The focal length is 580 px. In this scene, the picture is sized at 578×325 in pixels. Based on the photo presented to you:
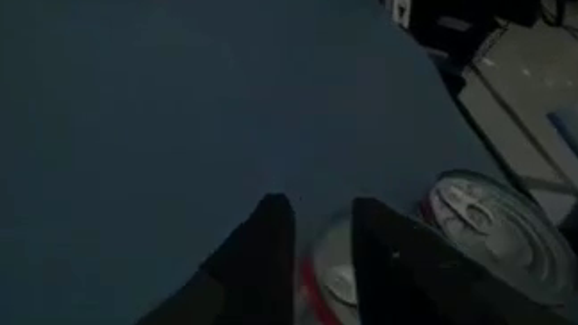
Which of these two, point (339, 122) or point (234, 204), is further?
point (339, 122)

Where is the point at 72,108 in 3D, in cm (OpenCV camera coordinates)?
(-10.5, -2.7, 27.7)

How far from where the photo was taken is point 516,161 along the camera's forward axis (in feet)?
7.965

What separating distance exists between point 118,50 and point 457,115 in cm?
26.6

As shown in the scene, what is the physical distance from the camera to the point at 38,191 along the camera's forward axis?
233 millimetres

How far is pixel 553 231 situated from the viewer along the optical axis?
1.034ft

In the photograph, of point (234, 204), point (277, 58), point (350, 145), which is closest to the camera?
point (234, 204)

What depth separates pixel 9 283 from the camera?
20.1 centimetres

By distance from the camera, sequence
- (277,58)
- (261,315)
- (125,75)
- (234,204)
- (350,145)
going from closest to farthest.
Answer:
1. (261,315)
2. (234,204)
3. (125,75)
4. (350,145)
5. (277,58)

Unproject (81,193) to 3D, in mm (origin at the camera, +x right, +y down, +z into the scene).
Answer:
(-88, 13, 242)

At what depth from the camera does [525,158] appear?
248.7 centimetres

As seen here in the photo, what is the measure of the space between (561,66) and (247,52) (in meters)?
3.816

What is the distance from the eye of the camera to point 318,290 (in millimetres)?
218

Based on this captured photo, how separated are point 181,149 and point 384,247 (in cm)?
21.8

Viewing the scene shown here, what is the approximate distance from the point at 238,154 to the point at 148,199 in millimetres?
64

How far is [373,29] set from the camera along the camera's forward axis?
51.2 cm

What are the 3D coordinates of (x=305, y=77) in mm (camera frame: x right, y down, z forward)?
(11, -59, 396)

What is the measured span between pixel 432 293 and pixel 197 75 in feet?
0.952

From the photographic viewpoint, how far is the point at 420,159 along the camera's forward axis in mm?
380

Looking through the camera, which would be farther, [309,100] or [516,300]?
[309,100]

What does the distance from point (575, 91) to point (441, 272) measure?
150.08 inches

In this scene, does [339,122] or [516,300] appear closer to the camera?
[516,300]

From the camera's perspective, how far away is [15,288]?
0.657 feet
